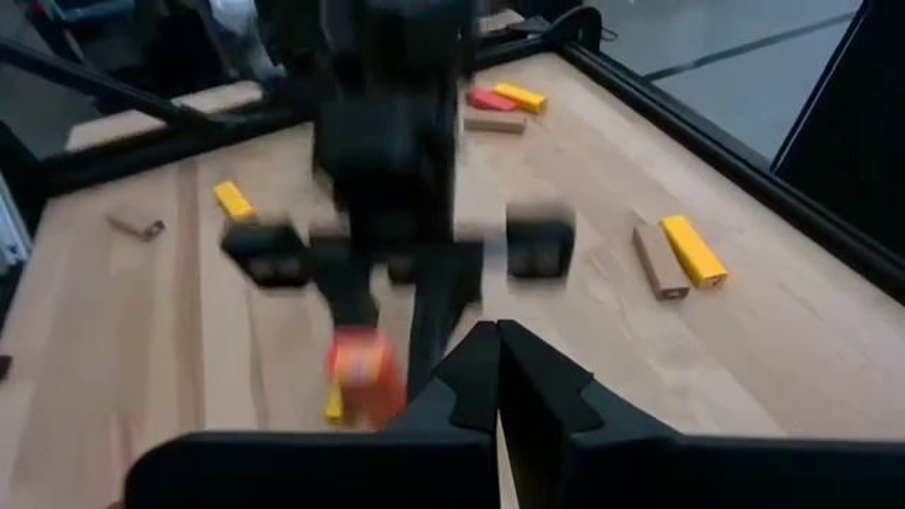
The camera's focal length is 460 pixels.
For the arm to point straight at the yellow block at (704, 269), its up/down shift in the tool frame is 8.7 cm down.
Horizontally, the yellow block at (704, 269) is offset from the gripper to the right.
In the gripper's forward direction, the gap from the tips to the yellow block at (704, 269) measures 25.5 cm.
